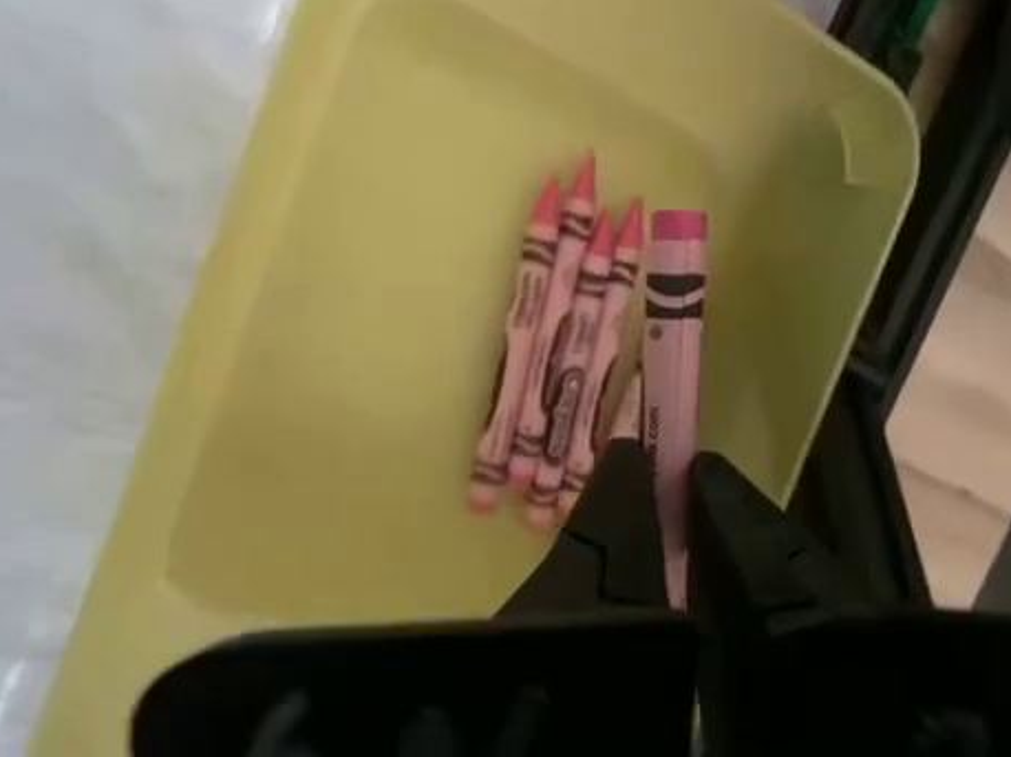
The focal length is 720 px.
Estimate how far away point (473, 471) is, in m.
0.199
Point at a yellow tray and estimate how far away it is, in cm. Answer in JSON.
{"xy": [473, 69], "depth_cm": 18.2}
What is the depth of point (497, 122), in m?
0.187
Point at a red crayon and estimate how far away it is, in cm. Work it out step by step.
Location: (586, 307)
Edges: (535, 523), (605, 213)
Size in pixels = sqrt((605 - 535)**2 + (523 - 213)**2) = 318 px
Physical size ~ 9.0 cm
Depth = focal length * physical size / size in pixels = 720 * 9.0 / 318 = 20.4 cm
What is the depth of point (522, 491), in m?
0.206
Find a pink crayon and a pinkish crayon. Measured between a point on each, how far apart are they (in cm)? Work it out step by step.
Pink crayon: at (537, 248), depth ~ 19.3 cm
Pinkish crayon: at (577, 217), depth ~ 19.3 cm
Gap in the image plane ~ 1.4 cm
Depth gap = 19.3 - 19.3 = 0.0 cm
Straight-line distance = sqrt(gap in the image plane**2 + depth gap**2) = sqrt(1.4**2 + 0.0**2) = 1.4 cm
